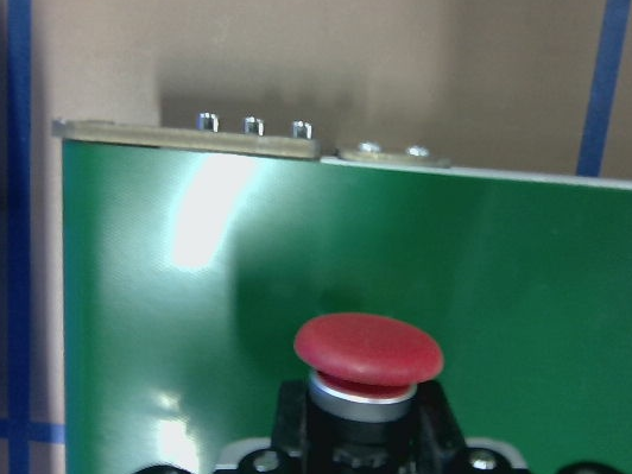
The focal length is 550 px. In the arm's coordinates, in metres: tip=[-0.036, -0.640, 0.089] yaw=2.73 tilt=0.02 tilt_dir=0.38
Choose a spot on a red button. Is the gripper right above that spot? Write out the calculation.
Red button: pixel (367, 352)
Going straight down, the gripper lands at: (367, 412)
Error right in the picture ≈ -0.001 m
Error up in the picture ≈ 0.022 m
Picture right, in the arm's axes = (cos(yaw), sin(yaw)) = (cos(2.73), sin(2.73)) = (-0.916, 0.400)
Picture up, in the arm's axes = (-sin(yaw), cos(yaw)) = (-0.400, -0.916)
Move = error right × picture right + error up × picture up = -0.001 × (-0.916, 0.400) + 0.022 × (-0.400, -0.916) = (-0.008, -0.021) m
New position = tip + move = (-0.036, -0.640) + (-0.008, -0.021) = (-0.044, -0.661) m
Length of the move = √((-0.008)² + (-0.021)²) = 0.022 m
Lined up (within 0.02 m)? 0.022 ≥ 0.02, so no
